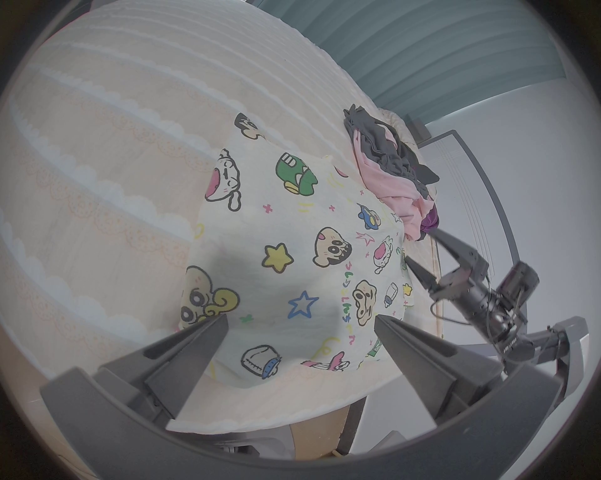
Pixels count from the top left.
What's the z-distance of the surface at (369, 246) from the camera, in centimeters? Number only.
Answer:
18.4
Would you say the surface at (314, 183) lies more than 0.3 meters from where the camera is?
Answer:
no
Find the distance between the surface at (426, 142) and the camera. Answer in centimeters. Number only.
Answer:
99.2
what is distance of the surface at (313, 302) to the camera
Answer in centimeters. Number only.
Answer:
11.7
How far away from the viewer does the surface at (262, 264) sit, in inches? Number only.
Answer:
3.9
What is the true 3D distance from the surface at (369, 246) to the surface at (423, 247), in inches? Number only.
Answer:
23.8
